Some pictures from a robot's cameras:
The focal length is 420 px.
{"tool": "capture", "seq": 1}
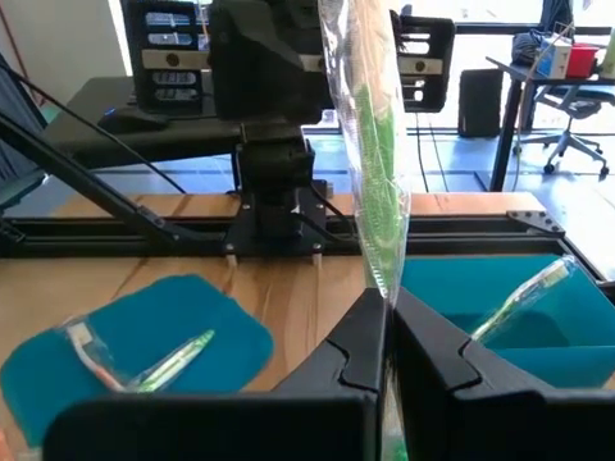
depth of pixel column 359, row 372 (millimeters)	62
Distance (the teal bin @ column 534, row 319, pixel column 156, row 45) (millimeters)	416
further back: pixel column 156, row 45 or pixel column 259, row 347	pixel column 259, row 347
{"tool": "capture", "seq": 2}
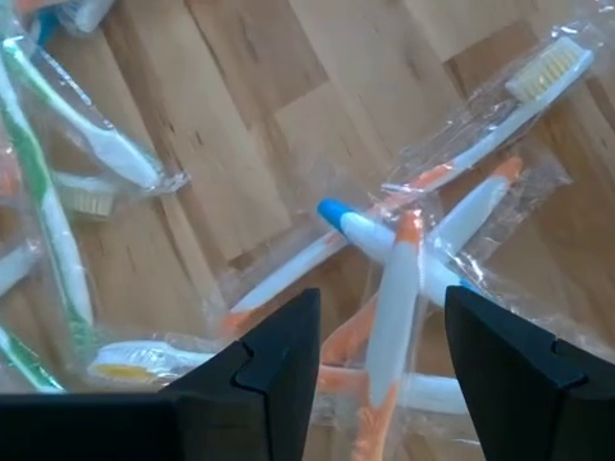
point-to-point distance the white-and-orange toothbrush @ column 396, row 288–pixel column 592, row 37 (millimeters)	129
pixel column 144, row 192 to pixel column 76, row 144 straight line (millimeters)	34
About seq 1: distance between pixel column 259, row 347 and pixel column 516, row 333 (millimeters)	258
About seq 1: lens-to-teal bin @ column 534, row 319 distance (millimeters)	414
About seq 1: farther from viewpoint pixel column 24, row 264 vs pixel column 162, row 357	pixel column 24, row 264
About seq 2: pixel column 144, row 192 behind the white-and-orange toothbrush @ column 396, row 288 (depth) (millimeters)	56
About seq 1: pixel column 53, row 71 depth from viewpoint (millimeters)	3299
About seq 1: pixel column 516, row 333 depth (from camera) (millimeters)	401
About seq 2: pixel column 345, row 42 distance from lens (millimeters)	183
